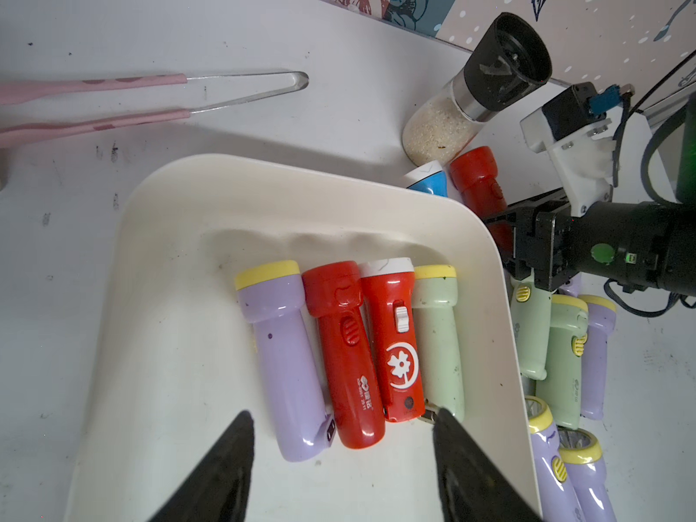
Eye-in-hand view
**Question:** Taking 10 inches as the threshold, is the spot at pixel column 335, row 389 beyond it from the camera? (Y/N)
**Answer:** N

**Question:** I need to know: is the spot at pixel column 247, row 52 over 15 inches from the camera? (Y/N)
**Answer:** N

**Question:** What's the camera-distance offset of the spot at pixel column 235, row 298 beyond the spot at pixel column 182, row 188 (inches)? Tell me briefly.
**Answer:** 1.9 inches more distance.

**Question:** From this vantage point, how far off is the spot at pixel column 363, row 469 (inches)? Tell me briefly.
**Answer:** 9.0 inches.

